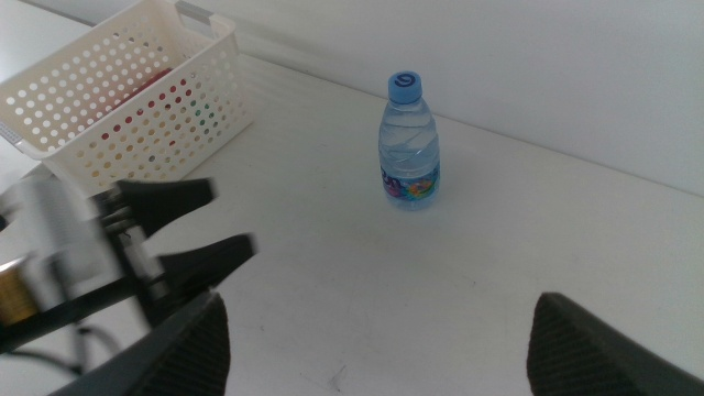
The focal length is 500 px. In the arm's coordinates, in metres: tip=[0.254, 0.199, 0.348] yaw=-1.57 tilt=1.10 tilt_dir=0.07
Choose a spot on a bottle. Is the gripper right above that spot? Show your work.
Bottle: pixel (409, 149)
Spot straight below the gripper: below the picture
Error right in the picture ~ 0.021 m
Error up in the picture ~ 0.309 m
Picture right, in the arm's axes = (cos(yaw), sin(yaw)) = (cos(-1.57), sin(-1.57)) = (0.001, -1.000)
Picture up, in the arm's axes = (-sin(yaw), cos(yaw)) = (1.000, 0.001)
Move = error right * picture right + error up * picture up = 0.021 * (0.001, -1.000) + 0.309 * (1.000, 0.001) = (0.309, -0.021) m
Target = tip + move = (0.254, 0.199) + (0.309, -0.021) = (0.563, 0.178) m
Length of the move = sqrt(0.309**2 + (-0.021)**2) = 0.310 m
Lined up (within 0.02 m)? 0.310 >= 0.02, so no
